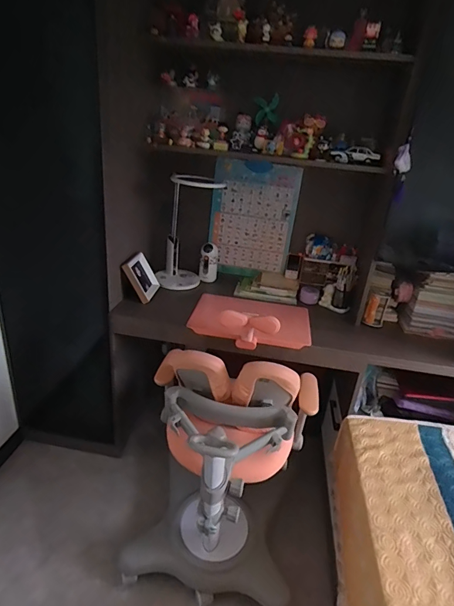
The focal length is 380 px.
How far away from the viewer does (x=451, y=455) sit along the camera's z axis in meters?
1.289

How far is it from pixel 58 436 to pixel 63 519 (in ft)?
1.366

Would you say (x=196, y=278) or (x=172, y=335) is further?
(x=196, y=278)

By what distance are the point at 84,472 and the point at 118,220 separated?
3.493ft

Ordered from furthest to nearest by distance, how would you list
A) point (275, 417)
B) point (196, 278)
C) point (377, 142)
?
point (196, 278) > point (377, 142) > point (275, 417)

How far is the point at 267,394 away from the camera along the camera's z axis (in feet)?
3.852

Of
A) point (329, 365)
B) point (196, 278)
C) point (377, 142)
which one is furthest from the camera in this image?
point (196, 278)

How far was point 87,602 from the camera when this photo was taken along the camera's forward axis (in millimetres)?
1186

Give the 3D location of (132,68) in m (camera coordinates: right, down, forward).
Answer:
(-0.296, -0.736, 1.188)

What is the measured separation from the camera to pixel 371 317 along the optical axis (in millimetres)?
1510

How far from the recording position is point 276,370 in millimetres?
1074

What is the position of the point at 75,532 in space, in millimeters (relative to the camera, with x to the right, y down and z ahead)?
(-550, 830, 1367)

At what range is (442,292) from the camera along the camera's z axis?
1450 millimetres

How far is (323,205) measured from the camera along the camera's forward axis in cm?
163.1

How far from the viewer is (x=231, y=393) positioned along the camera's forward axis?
3.867 feet

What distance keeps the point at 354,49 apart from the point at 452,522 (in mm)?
1524

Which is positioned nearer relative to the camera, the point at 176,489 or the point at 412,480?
the point at 412,480

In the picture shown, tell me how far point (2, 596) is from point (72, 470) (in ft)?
1.550

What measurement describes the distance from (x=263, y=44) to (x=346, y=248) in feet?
2.741

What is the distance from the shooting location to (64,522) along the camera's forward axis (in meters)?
1.395

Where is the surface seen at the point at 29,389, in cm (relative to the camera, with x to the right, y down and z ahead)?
(-88.0, 38.2, 167.7)

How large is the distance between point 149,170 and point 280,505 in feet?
4.590

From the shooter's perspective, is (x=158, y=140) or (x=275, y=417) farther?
(x=158, y=140)
